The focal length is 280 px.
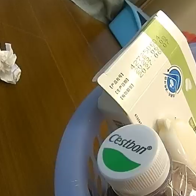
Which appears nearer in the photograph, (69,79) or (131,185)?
(131,185)

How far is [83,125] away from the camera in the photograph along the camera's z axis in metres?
0.14

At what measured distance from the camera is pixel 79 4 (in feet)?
2.53

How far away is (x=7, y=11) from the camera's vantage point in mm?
432

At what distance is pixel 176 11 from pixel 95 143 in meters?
0.94

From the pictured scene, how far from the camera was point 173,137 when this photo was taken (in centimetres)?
16.1

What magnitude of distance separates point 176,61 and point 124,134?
7.3 centimetres

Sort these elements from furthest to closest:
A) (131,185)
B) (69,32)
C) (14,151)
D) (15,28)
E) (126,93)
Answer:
(69,32) → (15,28) → (14,151) → (126,93) → (131,185)

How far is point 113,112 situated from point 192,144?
55 mm

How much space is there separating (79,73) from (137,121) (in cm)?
31.8

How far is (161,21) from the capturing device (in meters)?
0.17

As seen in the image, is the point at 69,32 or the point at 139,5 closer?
the point at 69,32

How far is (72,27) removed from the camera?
59.7 cm

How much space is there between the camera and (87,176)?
11.7 cm

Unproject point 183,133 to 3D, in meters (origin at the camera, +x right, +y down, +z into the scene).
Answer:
(0.052, 0.021, 0.165)

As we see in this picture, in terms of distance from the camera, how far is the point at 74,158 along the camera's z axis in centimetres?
12.2

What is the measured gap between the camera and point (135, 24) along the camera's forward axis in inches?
29.60

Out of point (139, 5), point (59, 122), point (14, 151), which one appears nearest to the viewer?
point (14, 151)

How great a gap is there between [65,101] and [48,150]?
0.10 m

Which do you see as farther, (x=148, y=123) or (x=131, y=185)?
(x=148, y=123)

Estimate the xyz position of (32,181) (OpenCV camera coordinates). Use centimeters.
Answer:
(-5.9, 7.4, 23.9)

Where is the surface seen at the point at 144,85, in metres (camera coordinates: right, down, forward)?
(0.027, -0.007, 0.162)

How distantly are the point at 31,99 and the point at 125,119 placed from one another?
7.54 inches
